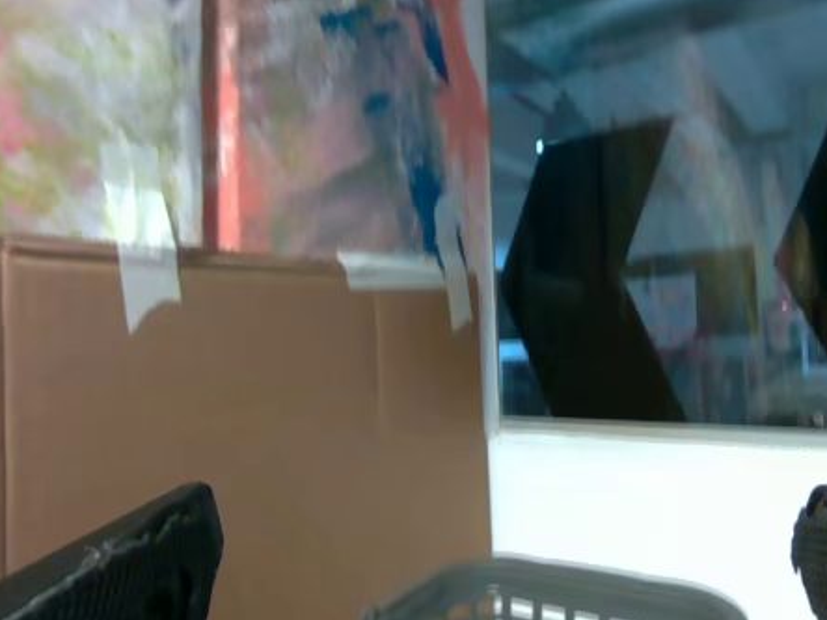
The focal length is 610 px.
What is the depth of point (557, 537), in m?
0.839
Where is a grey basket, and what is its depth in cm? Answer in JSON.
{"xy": [505, 598], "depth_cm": 60.0}
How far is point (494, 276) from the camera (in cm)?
93.6
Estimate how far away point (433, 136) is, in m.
0.847
